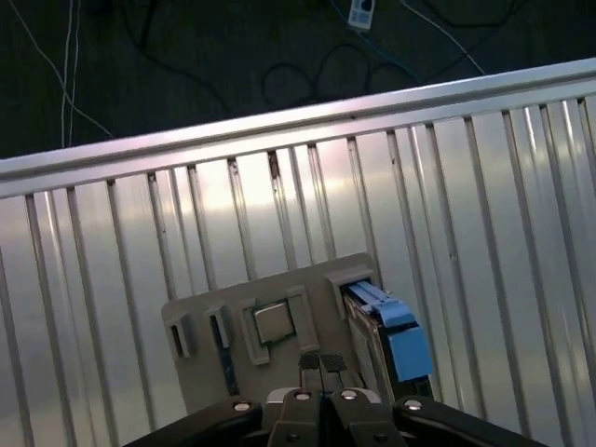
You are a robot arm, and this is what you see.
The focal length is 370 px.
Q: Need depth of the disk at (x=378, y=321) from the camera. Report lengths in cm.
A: The camera is 21.0 cm from the disk at (x=378, y=321).
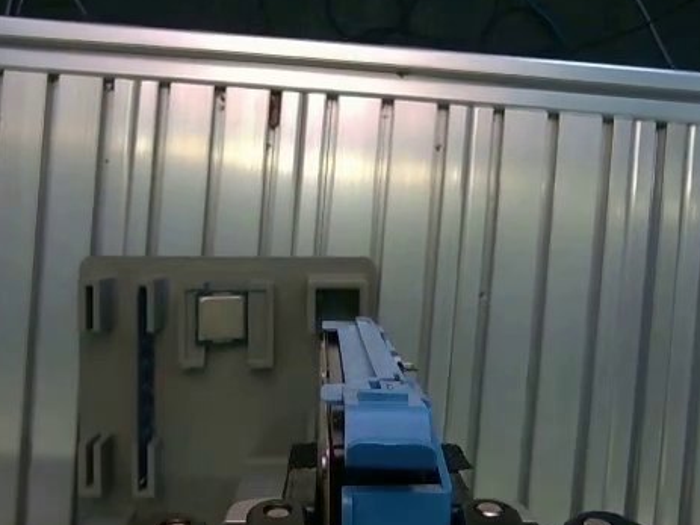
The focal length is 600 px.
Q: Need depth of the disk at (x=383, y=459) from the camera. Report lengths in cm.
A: The camera is 12.3 cm from the disk at (x=383, y=459).
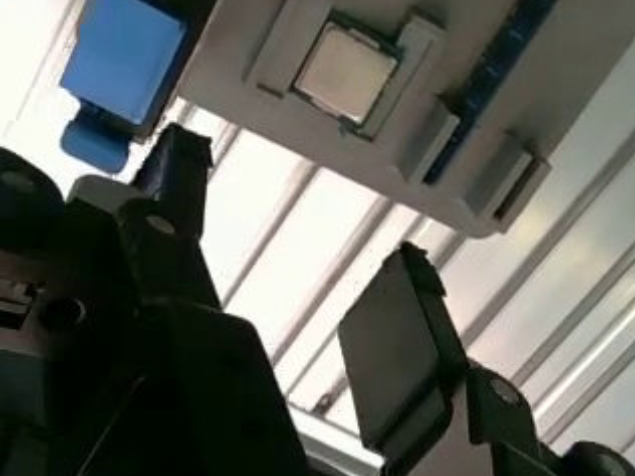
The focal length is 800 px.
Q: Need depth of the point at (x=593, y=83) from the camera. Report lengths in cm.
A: The camera is 35.4 cm from the point at (x=593, y=83).
